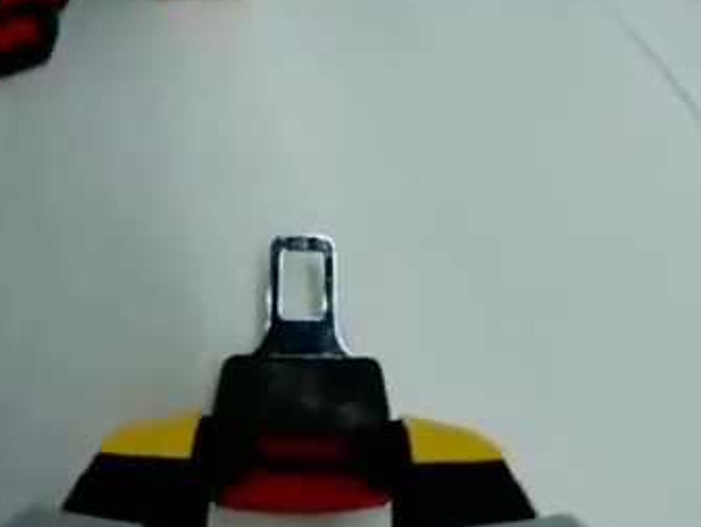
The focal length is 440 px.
<question>Checking: how far is point (448, 330) from my camera right now? In millimeters, please.</question>
<answer>158</answer>
<question>Checking: how far is point (604, 386) from my camera right now? In millimeters, please.</question>
<answer>159</answer>
<question>Checking: how far is point (587, 73) from my camera right now? In millimeters, please.</question>
<answer>244</answer>
<question>Checking: how far is point (57, 232) from my camera right now? In millimeters, please.</question>
<answer>145</answer>
<question>Checking: how far is point (177, 334) from my camera right now? In millimeters, please.</question>
<answer>140</answer>
<question>Checking: how far is point (456, 355) from my camera right now? In millimeters, please.</question>
<answer>155</answer>
